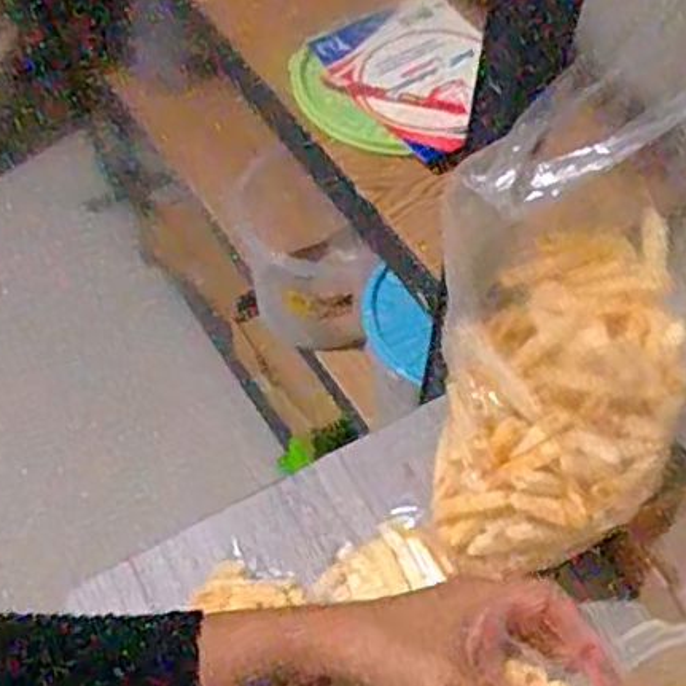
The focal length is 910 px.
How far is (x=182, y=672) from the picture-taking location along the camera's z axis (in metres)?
0.444

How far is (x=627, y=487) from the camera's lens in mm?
613

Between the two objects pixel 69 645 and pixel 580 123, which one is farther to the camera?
pixel 580 123

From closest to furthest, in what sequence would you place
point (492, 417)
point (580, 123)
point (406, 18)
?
point (580, 123), point (492, 417), point (406, 18)

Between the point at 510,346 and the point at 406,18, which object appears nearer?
the point at 510,346

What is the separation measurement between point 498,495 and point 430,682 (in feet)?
0.733

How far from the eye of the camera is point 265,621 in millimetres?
449

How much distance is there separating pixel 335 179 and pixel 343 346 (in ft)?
1.200

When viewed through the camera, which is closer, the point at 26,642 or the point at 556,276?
the point at 26,642

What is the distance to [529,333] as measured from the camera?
0.670 meters

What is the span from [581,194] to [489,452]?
0.193 meters

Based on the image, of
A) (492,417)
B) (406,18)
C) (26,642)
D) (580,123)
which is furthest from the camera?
(406,18)

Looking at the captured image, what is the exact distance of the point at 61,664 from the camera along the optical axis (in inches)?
16.81

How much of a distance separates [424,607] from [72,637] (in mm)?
167

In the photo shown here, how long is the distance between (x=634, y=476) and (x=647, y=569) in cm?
9.9

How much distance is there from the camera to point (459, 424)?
2.158ft

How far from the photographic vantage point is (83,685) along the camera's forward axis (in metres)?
0.429

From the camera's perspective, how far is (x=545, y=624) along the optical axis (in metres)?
0.466

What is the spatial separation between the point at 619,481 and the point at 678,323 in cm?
11.5

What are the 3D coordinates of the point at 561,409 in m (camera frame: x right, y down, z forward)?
(0.151, 0.046, 0.628)

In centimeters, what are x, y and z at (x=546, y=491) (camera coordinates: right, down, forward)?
(13.9, 10.0, 62.0)

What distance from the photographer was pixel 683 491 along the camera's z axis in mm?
724

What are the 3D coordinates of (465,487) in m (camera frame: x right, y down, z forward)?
(0.089, 0.104, 0.660)
